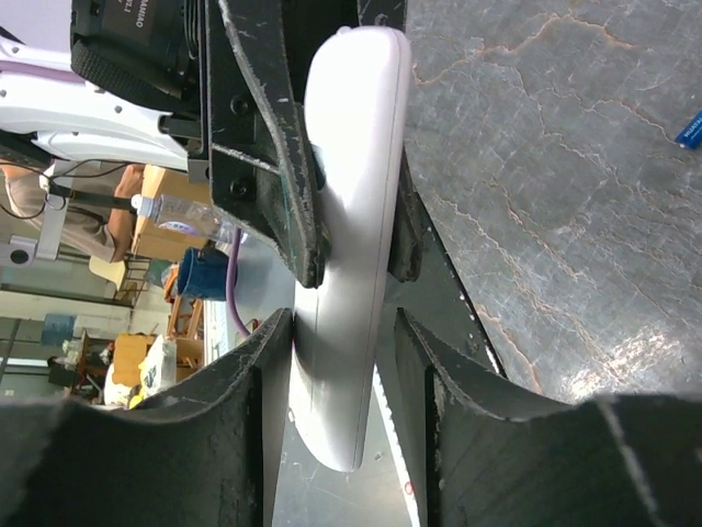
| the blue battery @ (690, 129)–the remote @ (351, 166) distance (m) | 0.21 |
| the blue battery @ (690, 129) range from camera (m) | 0.22 |
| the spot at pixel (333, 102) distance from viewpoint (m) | 0.11 |
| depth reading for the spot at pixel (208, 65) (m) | 0.15 |
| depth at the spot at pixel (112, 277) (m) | 5.40 |
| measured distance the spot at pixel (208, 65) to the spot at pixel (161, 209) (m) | 0.60 |
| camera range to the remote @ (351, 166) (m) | 0.11 |
